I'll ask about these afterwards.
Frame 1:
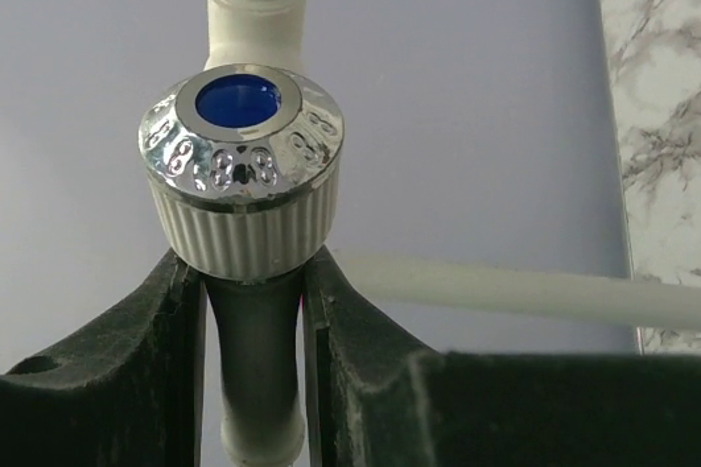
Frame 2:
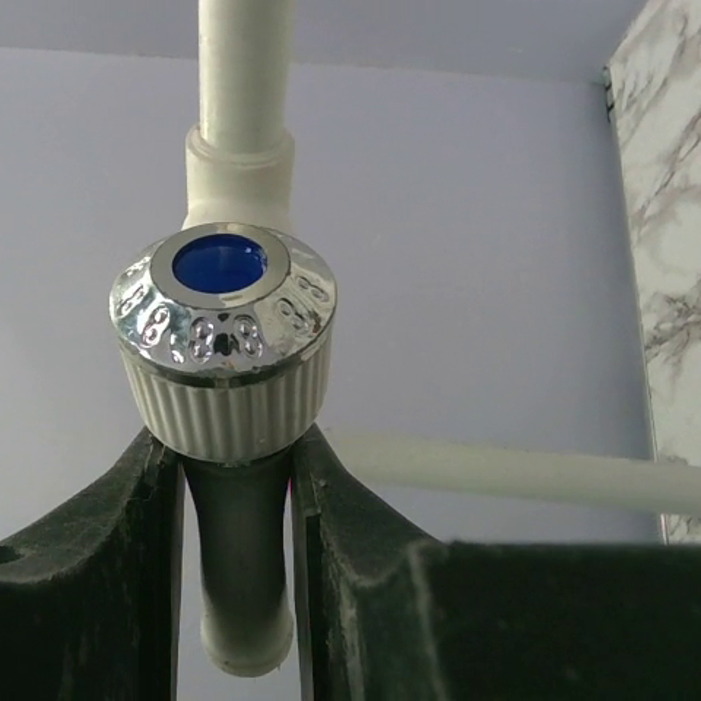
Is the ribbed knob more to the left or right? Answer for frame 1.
left

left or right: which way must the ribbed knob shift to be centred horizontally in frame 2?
right

